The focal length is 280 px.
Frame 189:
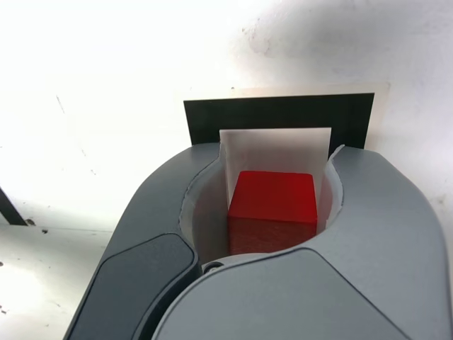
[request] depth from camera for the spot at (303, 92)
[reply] about 13.9 cm
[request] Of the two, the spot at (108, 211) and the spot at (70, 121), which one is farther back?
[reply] the spot at (108, 211)
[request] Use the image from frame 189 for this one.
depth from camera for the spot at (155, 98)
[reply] about 15.5 cm
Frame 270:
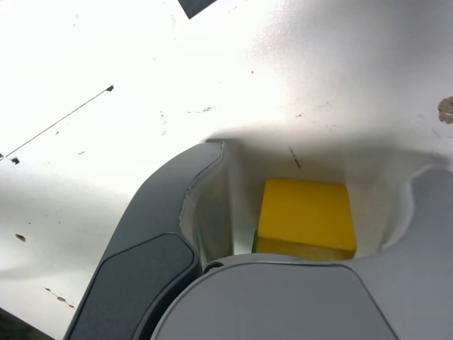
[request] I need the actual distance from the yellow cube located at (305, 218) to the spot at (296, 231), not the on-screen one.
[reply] about 0.9 cm
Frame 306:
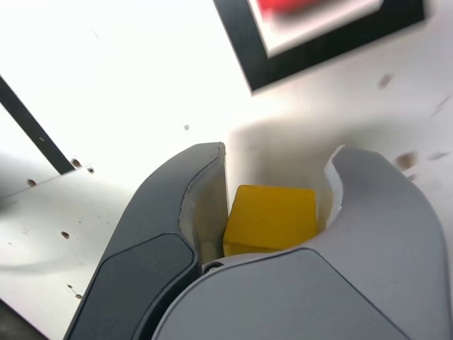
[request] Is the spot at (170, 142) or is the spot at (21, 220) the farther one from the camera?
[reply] the spot at (21, 220)
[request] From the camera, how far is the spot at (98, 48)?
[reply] about 17.9 cm
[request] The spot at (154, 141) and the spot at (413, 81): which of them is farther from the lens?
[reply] the spot at (154, 141)
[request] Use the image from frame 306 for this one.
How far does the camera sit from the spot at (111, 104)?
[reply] about 19.9 cm
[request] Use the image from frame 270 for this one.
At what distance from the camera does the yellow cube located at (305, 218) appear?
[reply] about 11.8 cm
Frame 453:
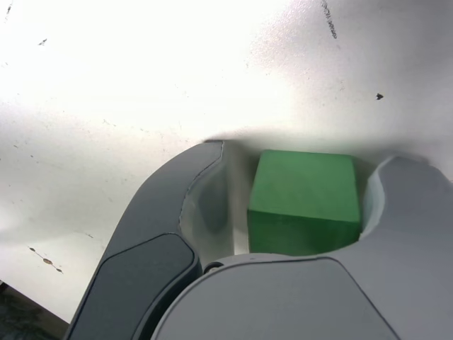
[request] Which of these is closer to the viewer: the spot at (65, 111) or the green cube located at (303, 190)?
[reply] the green cube located at (303, 190)
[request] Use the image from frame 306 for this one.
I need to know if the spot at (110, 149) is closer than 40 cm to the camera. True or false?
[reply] true
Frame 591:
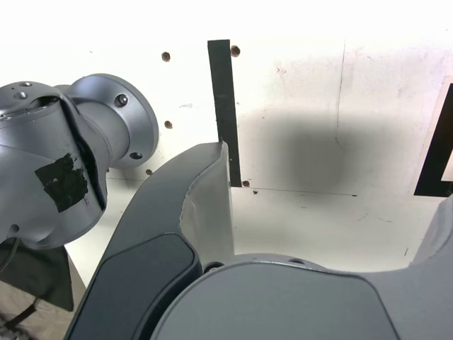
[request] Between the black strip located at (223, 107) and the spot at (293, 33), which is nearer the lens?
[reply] the spot at (293, 33)
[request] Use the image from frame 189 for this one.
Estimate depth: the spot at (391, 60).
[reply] about 12.4 cm
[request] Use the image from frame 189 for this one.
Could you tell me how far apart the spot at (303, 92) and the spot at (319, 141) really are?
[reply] about 3.0 cm
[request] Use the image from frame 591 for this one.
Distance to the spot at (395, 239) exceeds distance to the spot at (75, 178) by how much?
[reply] about 8.7 cm
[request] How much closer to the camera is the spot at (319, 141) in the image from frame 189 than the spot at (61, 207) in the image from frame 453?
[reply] 6.0 cm
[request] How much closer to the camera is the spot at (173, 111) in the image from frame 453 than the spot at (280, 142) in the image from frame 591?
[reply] 13.8 cm
